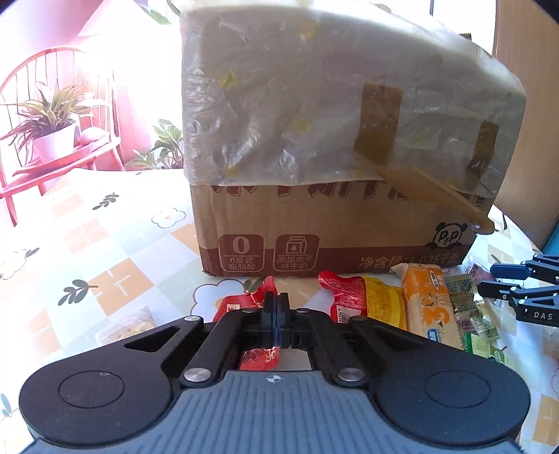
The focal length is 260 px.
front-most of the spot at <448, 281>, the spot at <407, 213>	The spot at <407, 213>
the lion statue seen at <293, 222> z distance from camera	Not in view
